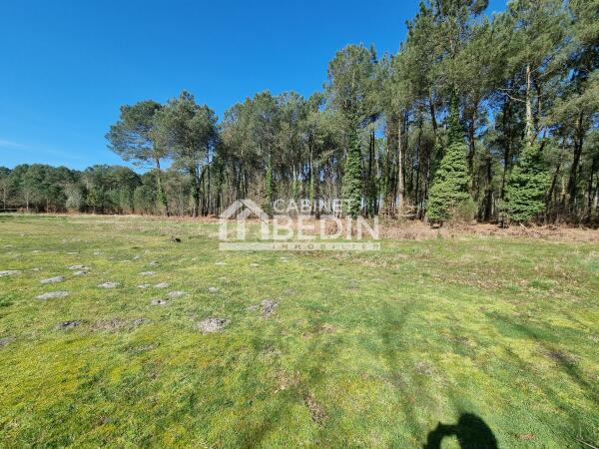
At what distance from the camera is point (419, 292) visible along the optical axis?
17.5ft

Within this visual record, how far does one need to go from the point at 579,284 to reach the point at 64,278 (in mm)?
11389

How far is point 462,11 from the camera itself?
1703cm

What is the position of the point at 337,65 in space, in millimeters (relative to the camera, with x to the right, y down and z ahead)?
(3650, -15120, 24203)

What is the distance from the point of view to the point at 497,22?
16.1 m

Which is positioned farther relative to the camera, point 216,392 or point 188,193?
point 188,193

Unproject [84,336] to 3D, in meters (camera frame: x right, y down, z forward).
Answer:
(-2.70, 1.41, 3.20)

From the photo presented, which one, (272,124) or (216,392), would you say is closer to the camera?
(216,392)

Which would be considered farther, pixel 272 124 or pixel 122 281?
pixel 272 124

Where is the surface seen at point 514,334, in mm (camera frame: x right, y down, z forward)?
(3004, 1540, 3559)

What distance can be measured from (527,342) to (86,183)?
6762 cm

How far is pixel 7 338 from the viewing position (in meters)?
3.05

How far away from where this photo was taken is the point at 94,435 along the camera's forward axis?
186 centimetres

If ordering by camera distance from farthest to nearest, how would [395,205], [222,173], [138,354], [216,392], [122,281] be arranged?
[222,173] → [395,205] → [122,281] → [138,354] → [216,392]

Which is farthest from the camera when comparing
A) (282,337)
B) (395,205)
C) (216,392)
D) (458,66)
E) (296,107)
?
(296,107)

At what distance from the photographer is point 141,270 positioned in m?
6.33

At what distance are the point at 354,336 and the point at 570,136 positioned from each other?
29123 mm

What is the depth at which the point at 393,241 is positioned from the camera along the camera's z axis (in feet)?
41.0

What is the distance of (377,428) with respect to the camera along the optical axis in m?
2.05

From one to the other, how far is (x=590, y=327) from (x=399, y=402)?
376 centimetres

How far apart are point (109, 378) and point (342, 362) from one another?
7.81 feet

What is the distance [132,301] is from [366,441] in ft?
13.6

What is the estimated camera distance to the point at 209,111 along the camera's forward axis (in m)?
31.0
